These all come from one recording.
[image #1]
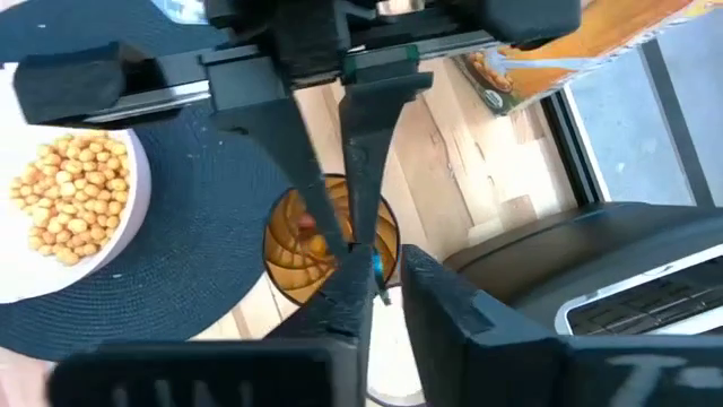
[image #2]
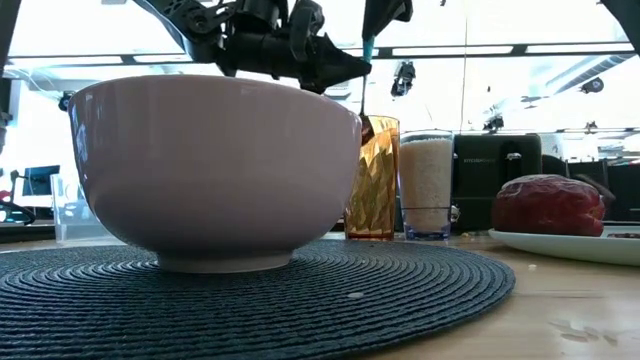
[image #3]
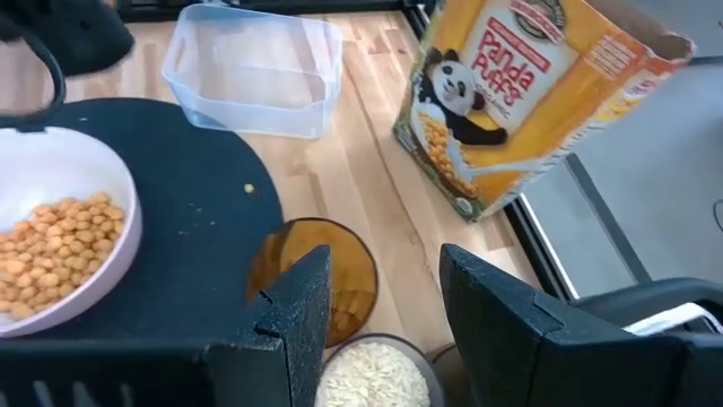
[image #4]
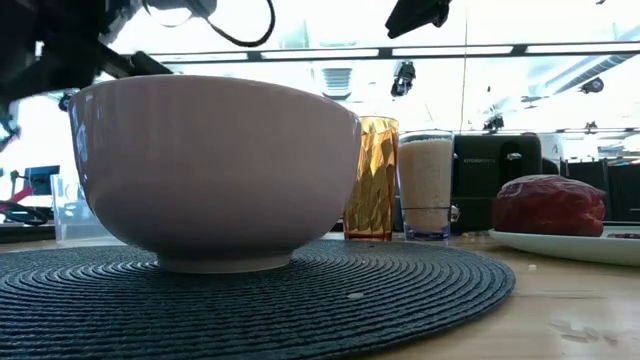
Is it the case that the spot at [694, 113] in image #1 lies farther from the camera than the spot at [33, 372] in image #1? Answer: yes
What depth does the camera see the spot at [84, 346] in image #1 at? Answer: Depth: 36.3 centimetres.
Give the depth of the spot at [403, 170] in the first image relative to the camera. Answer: Its depth is about 41.0 centimetres.
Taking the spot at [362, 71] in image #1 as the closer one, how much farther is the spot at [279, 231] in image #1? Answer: Roughly 10.6 centimetres farther from the camera.
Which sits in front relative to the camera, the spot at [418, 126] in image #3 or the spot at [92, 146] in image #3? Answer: Should be the spot at [92, 146] in image #3.
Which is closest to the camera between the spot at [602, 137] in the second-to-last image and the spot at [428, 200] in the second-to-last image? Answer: The spot at [428, 200] in the second-to-last image is nearer the lens.
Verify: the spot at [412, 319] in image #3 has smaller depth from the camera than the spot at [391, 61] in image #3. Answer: yes
